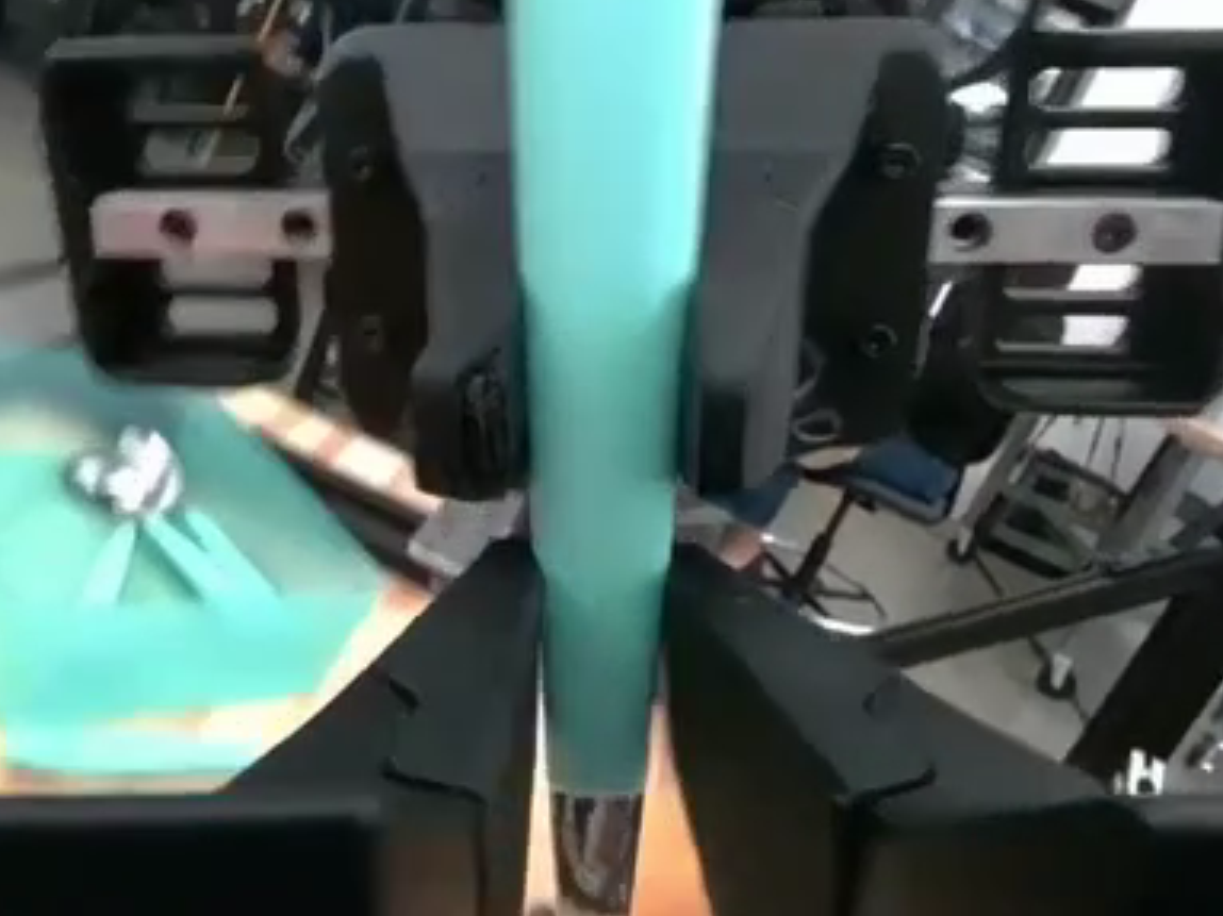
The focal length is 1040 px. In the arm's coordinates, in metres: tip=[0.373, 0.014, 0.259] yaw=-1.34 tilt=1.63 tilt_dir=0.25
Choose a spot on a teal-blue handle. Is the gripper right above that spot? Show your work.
Teal-blue handle: pixel (585, 240)
Going straight down, the gripper lands at: (598, 588)
Error right in the picture ≈ -0.020 m
Error up in the picture ≈ -0.018 m (measured parallel to the ground, though from here the point appears above the landing spot)
Picture right, in the arm's axes = (cos(yaw), sin(yaw)) = (cos(-1.34), sin(-1.34)) = (0.229, -0.973)
Picture up, in the arm's axes = (-sin(yaw), cos(yaw)) = (0.973, 0.229)
Move = error right × picture right + error up × picture up = -0.020 × (0.229, -0.973) + (-0.018) × (0.973, 0.229) = (-0.022, 0.015) m
Goal = tip + move = (0.373, 0.014) + (-0.022, 0.015) = (0.351, 0.029) m
Distance to move = √((-0.022)² + 0.015²) = 0.027 m
Lined up (within 0.02 m)? 0.027 ≥ 0.02, so no
